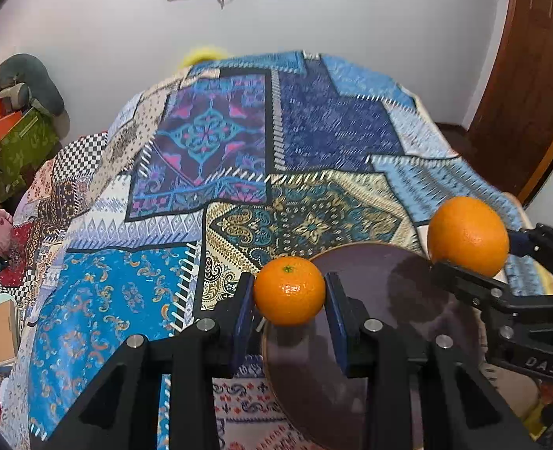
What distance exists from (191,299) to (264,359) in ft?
0.28

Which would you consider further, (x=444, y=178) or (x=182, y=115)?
(x=182, y=115)

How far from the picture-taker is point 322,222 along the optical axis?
25.4 centimetres

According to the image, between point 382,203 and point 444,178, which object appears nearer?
point 382,203

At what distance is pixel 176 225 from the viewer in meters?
0.26

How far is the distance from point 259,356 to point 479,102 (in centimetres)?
234.1

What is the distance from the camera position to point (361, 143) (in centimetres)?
33.7

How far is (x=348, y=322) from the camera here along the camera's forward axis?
79 millimetres

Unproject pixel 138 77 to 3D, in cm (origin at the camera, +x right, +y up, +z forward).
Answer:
(-71.4, 73.0, 90.6)

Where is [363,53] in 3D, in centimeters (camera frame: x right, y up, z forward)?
(48.4, 97.8, 105.6)

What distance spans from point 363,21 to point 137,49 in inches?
46.32

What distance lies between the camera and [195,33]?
826 mm

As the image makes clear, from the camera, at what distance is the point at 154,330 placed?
0.18 metres

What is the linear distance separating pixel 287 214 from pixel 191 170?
0.15 m

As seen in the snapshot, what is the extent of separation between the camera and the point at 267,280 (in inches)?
4.12

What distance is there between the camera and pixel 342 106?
0.37 meters

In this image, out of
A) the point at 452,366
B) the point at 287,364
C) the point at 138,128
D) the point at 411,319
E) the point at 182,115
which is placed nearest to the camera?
the point at 452,366

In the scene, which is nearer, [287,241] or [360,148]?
[287,241]

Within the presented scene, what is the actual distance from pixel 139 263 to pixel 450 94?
84.52 inches

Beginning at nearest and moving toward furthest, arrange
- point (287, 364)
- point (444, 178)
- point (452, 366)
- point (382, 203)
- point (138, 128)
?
point (452, 366) → point (287, 364) → point (382, 203) → point (444, 178) → point (138, 128)

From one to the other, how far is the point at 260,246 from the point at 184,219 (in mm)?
102

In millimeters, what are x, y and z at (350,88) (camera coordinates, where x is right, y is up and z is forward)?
(142, 265, 400)

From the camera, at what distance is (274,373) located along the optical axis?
0.464 ft
